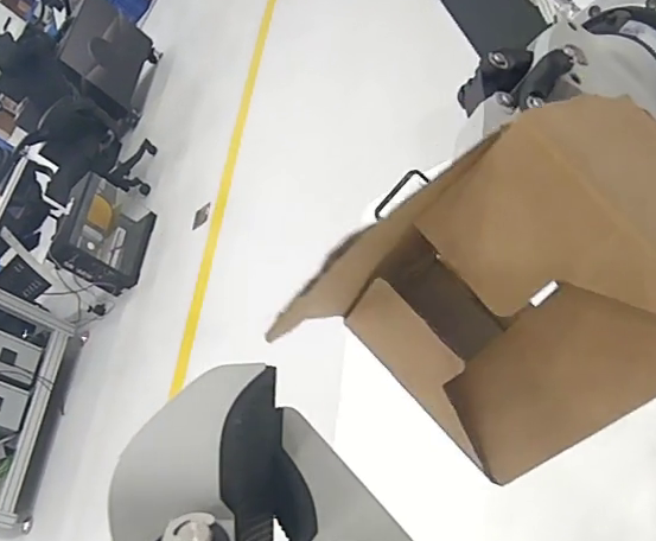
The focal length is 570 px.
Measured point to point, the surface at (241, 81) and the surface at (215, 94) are 0.26 m apart.
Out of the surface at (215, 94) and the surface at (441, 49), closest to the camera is the surface at (441, 49).
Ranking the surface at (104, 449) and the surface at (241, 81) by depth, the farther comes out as the surface at (241, 81).
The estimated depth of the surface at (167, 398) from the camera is 2.22 m.
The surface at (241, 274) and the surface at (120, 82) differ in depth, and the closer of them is the surface at (241, 274).
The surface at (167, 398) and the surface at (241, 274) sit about 0.58 m from each other.
